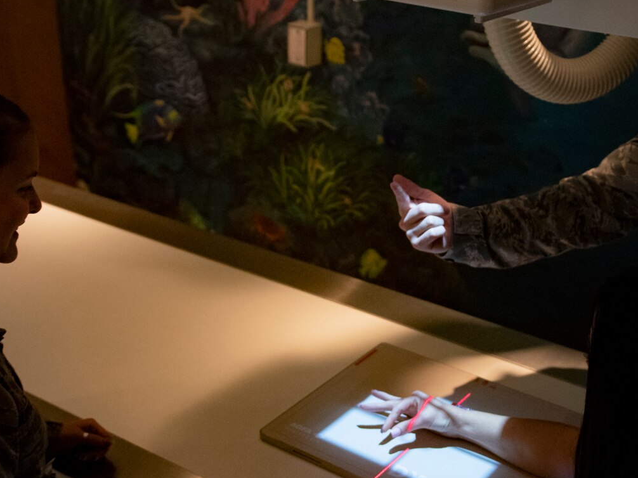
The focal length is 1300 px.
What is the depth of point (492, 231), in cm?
224.0
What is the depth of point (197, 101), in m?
2.982
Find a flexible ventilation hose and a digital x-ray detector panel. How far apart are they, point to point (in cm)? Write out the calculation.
Flexible ventilation hose: at (560, 68), depth ≈ 228.0 cm
Digital x-ray detector panel: at (429, 454), depth ≈ 213.0 cm
Offset across the image ≈ 70.2 cm
Depth offset = 228.0 - 213.0 = 15.0 cm
Straight-line distance = √(offset across the image² + depth offset²) = √(70.2² + 15.0²) = 71.8 cm
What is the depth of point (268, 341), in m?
2.466
